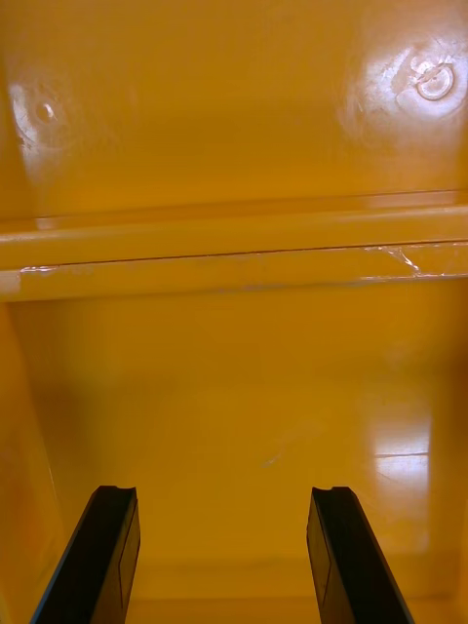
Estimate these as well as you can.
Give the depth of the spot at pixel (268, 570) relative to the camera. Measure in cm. 30.0 cm
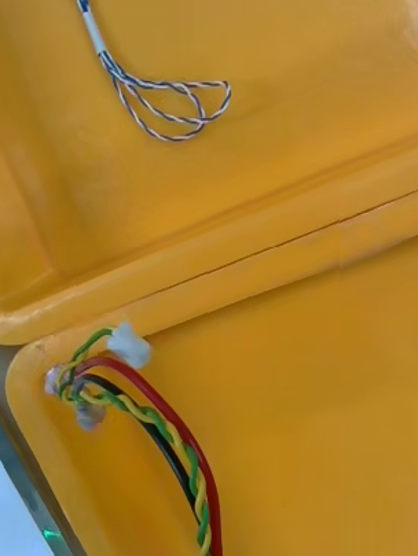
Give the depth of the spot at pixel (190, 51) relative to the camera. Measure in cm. 27.1 cm
